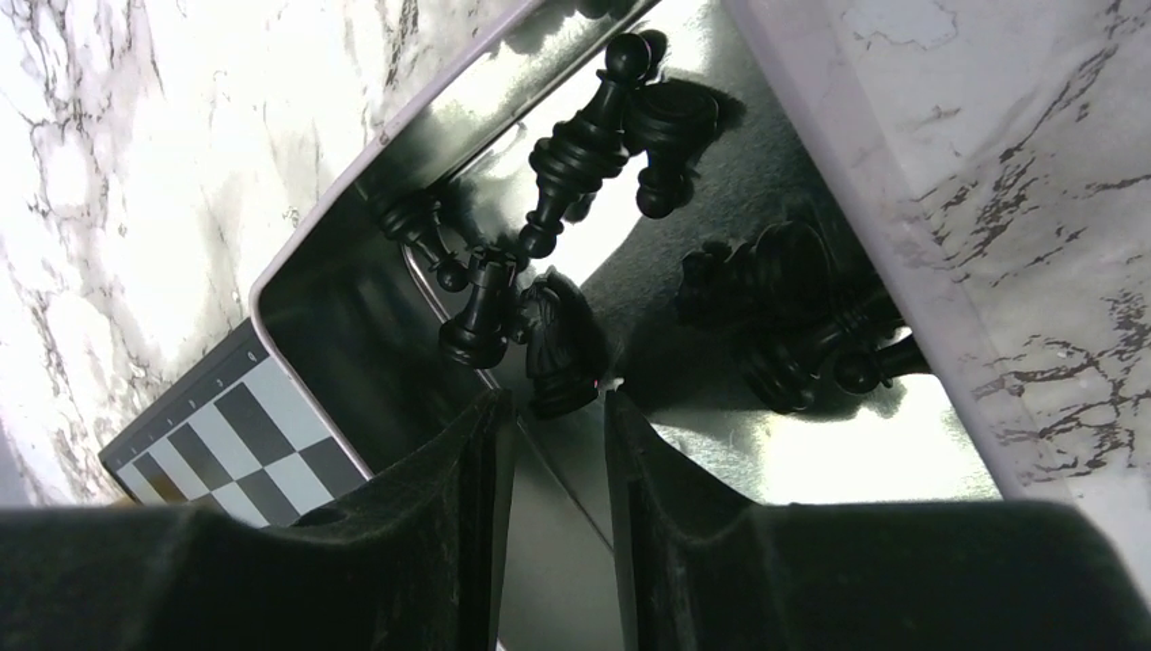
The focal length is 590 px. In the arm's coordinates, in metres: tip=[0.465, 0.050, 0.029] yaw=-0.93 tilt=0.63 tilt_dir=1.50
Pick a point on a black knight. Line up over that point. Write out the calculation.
Black knight: at (557, 339)
Spot straight below the gripper: (557, 403)
Gap right in the picture ≈ 0.000 m
Gap up in the picture ≈ 0.019 m
Picture right, in the arm's axes = (cos(yaw), sin(yaw)) = (cos(-0.93), sin(-0.93)) = (0.598, -0.802)
Picture up, in the arm's axes = (-sin(yaw), cos(yaw)) = (0.802, 0.598)
Move = gap right * picture right + gap up * picture up = 0.000 * (0.598, -0.802) + 0.019 * (0.802, 0.598) = (0.015, 0.011) m
Goal = tip + move = (0.465, 0.050) + (0.015, 0.011) = (0.480, 0.061) m
Length of the move = sqrt(0.015^2 + 0.011^2) = 0.019 m
Already lined up (within 0.02 m)? 0.019 < 0.02, so yes
